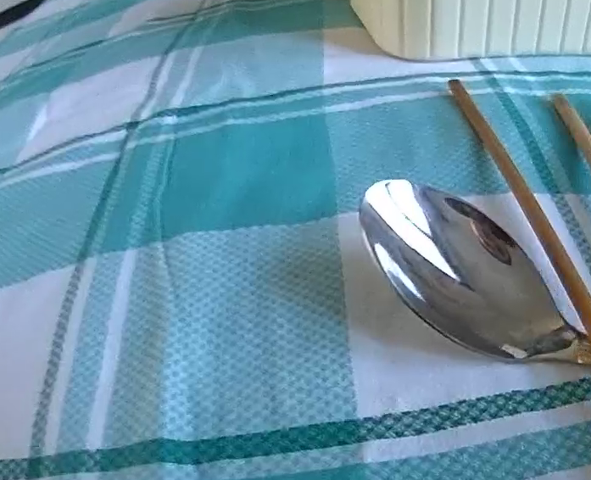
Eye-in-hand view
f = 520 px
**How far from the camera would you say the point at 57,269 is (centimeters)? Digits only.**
18.5

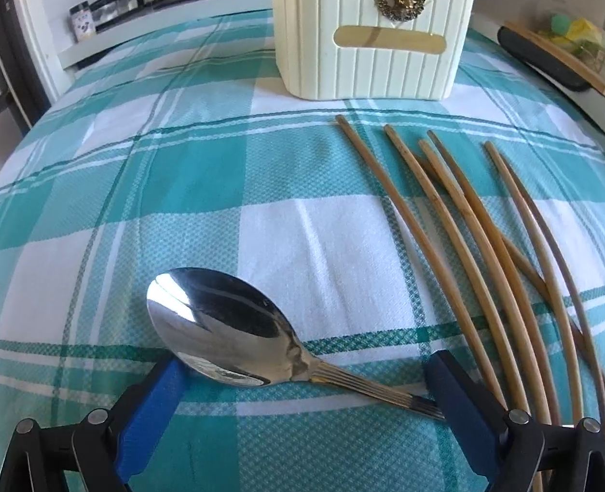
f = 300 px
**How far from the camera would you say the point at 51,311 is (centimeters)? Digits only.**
12.0

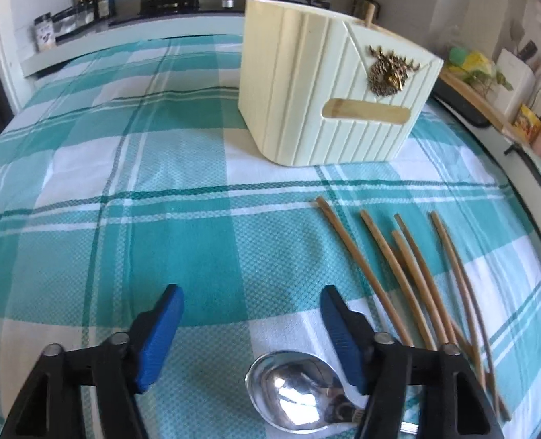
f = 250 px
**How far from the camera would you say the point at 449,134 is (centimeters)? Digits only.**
33.4

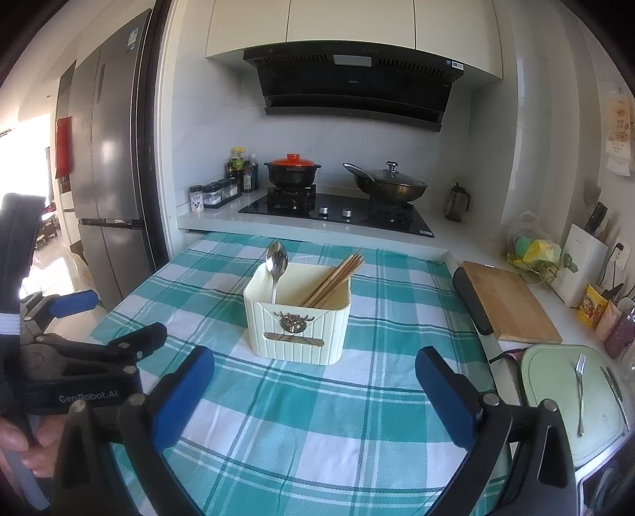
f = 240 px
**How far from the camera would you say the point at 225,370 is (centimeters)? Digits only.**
37.3

